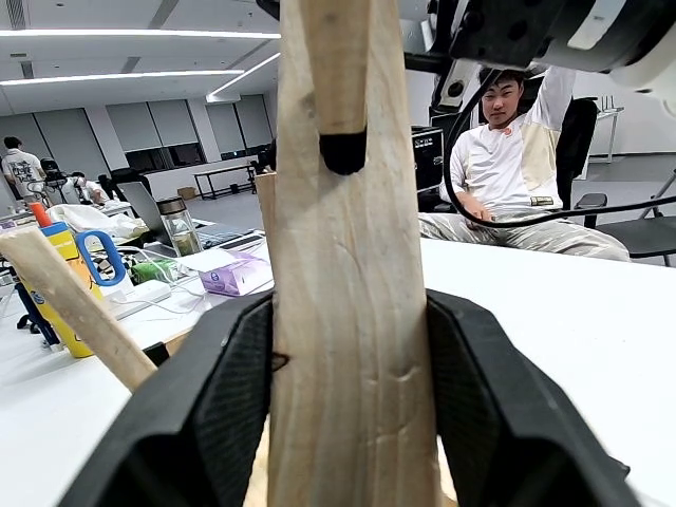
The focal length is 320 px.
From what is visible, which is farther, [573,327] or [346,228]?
[573,327]

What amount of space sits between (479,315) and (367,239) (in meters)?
0.031

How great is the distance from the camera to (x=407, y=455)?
0.074 m

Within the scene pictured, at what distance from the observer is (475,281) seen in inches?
20.17

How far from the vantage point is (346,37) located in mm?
65

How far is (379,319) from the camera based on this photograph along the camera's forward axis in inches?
3.05

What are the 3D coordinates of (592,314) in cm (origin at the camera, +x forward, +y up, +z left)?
(38.5, -4.5, -29.6)

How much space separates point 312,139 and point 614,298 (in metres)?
0.480

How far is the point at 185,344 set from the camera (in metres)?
0.064

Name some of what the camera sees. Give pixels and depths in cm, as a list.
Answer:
- leg (348, 316): 7.7 cm

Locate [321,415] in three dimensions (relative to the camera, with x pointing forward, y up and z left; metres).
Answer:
(0.074, -0.032, 0.005)

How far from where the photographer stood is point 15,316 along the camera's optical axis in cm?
73.1

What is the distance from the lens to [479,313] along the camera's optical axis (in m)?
0.069

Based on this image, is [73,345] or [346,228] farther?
[73,345]

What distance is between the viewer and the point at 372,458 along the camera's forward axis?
7.3 cm

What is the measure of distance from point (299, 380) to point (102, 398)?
45.0 centimetres

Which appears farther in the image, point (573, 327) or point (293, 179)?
point (573, 327)

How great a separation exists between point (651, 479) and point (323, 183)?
0.296 metres
